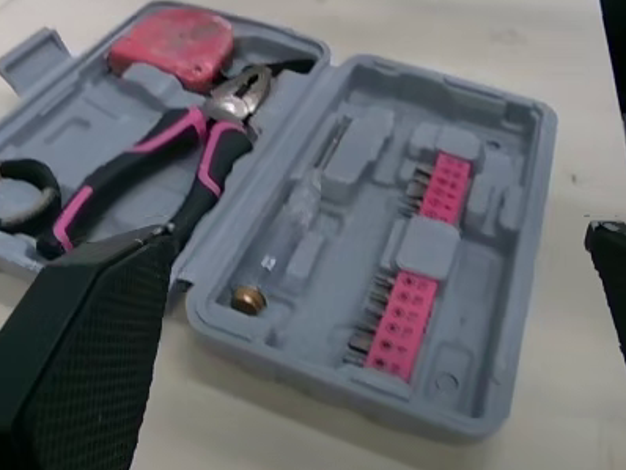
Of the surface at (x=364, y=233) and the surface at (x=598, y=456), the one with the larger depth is the surface at (x=364, y=233).
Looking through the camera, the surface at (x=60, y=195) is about 10.7 inches away.
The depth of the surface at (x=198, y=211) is 10.5 inches.
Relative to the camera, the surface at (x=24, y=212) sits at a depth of 10.2 inches.
